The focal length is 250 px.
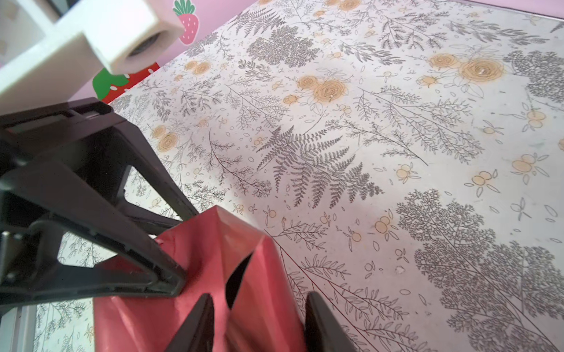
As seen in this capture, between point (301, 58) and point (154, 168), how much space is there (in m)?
0.345

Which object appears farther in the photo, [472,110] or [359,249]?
[472,110]

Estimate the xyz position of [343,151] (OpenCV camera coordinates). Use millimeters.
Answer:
(71, -28, 297)

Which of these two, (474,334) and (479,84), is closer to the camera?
(474,334)

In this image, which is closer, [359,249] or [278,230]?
[359,249]

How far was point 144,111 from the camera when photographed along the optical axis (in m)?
0.457

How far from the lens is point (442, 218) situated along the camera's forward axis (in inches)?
9.22

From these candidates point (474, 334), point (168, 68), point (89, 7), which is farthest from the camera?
point (168, 68)

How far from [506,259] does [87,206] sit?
0.918ft

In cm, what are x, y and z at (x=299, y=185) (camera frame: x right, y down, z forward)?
(1.9, 1.0, 28.7)

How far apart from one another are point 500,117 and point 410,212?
0.454 ft

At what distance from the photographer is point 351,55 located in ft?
1.263

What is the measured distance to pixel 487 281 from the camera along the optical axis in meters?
0.204

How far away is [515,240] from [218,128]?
34.6 centimetres

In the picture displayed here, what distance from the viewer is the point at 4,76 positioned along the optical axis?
3.08 inches

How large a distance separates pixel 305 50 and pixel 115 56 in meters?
0.390

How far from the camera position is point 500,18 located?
0.345 m

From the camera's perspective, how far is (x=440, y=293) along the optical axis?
20.7 cm

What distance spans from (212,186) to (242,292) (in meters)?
0.239

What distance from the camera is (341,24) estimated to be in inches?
17.13

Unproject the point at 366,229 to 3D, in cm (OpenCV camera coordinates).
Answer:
(7.8, 4.8, 24.4)

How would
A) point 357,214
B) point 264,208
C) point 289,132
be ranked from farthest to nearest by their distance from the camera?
point 289,132 → point 264,208 → point 357,214

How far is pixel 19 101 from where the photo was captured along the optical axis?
0.092 meters
